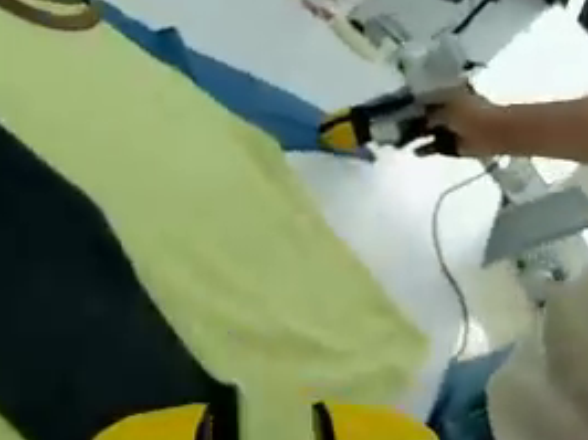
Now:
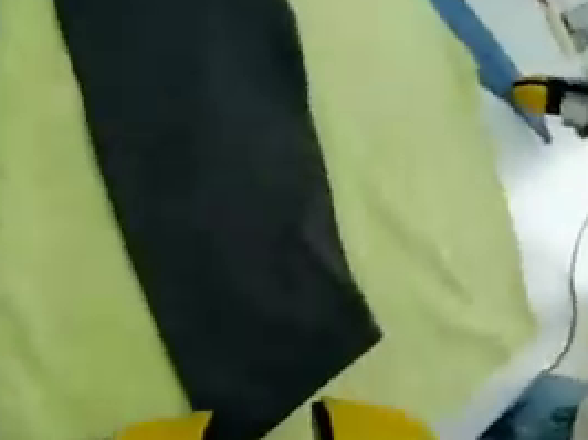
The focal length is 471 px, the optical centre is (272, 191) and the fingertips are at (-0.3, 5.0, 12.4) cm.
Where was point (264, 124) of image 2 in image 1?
[112, 327]
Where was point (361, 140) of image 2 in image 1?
[195, 281]
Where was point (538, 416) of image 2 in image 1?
[459, 408]
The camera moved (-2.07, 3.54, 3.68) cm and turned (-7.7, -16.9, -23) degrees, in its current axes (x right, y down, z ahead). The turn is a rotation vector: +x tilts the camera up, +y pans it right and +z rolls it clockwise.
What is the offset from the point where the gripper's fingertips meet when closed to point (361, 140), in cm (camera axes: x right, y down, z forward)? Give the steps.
Match in image 1: (195, 281)
Lens distortion: small
Without the rotation = (195, 281) rotated by (7.7, 16.9, 23) degrees = (316, 208)
Disparity in y = 208 − 140 = 68 px
Pixels from centre = 208 − 191 = 17 px
Depth = (focal length × move down − pixels from centre × move ahead) ÷ disparity = (471 × 3.54 − 17 × 3.68) ÷ 68 = (1667.34 − 62.56) ÷ 68 = 1604.78 ÷ 68 = 23.6 cm
Right of the camera = (x − centre x) × depth ÷ focal length = (361 − 272) × 23.6 ÷ 471 = 4.5 cm
Down from the camera = (y − centre y) × depth ÷ focal length = (140 − 191) × 23.6 ÷ 471 = -2.6 cm
Offset = (right, down, depth) − fingertips = (4.5, -2.6, 23.6) − (-0.3, 5.0, 12.4) = (4.8, -7.6, 11.2) cm
If I closed now, would that point be between the fingertips? no
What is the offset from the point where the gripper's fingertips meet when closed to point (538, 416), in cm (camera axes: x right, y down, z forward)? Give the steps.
Match in image 1: (459, 408)
Lens distortion: too large to triangulate
Estimated depth ≈ 25.9 cm
Right of the camera ≈ 18.3 cm
Down from the camera ≈ 15.5 cm
Offset = (right, down, depth) − fingertips = (18.3, 15.5, 25.9) − (-0.3, 5.0, 12.4) = (18.6, 10.5, 13.5) cm
If I closed now, would that point be between the fingertips? no
